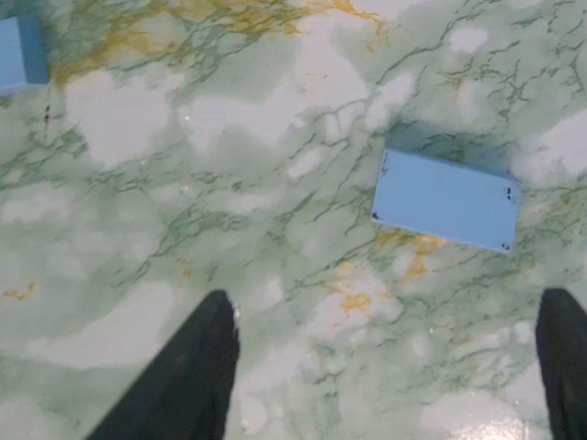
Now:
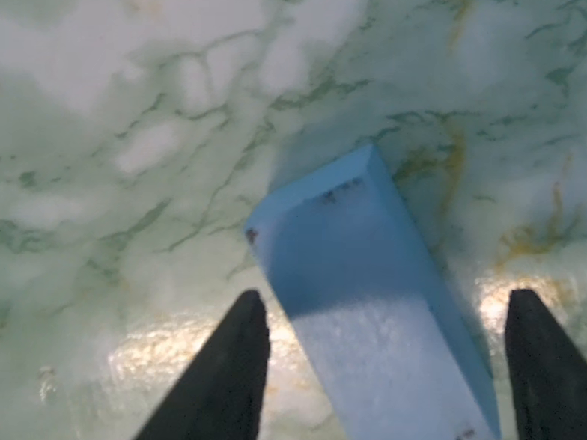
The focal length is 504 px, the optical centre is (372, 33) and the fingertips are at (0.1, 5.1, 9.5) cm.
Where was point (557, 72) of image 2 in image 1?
[502, 111]
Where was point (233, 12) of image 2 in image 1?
[352, 91]
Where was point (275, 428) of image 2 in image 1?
[371, 326]
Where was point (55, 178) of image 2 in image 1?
[252, 184]
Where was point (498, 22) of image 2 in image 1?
[474, 90]
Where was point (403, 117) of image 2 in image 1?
[434, 137]
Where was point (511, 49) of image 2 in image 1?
[481, 102]
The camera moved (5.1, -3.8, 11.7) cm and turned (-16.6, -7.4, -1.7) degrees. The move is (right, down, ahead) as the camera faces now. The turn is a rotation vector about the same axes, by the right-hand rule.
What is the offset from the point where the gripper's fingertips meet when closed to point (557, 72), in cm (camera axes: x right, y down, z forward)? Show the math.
In image 1: (502, 111)
Lens distortion: small, but non-square pixels can throw off triangulation
Depth by eye ≈ 10.4 cm
Right of the camera = (x - centre x) · depth / focal length = (557 - 372) · 10.4 / 504 = 3.8 cm
Down from the camera = (y - centre y) · depth / focal length = (72 - 33) · 10.4 / 504 = 0.8 cm
From the fingertips = (right, down, depth) - fingertips = (3.8, 0.8, 10.4) - (0.1, 5.1, 9.5) = (3.7, -4.3, 0.9) cm
Between the fingers? no
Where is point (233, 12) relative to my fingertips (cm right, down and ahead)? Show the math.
In image 1: (352, 91)
Lens distortion: small
Without the rotation = (352, 91) rotated by (16.6, 7.4, 1.7) degrees = (418, -56)
Disparity in x = 418 - 233 = 185 px
Pixels from centre = 418 - 372 = 46 px
Depth = (focal length · move right - pixels from centre · move ahead) / disparity = (504 · 5.1 - 46 · 11.7) / 185 = (2570.4 - 538.2) / 185 = 2032.2 / 185 = 11.0 cm
Right of the camera = (x - centre x) · depth / focal length = (233 - 372) · 11.0 / 504 = -3.0 cm
Down from the camera = (y - centre y) · depth / focal length = (12 - 33) · 11.0 / 504 = -0.5 cm
From the fingertips = (right, down, depth) - fingertips = (-3.0, -0.5, 11.0) - (0.1, 5.1, 9.5) = (-3.1, -5.6, 1.5) cm
Between the fingers? no
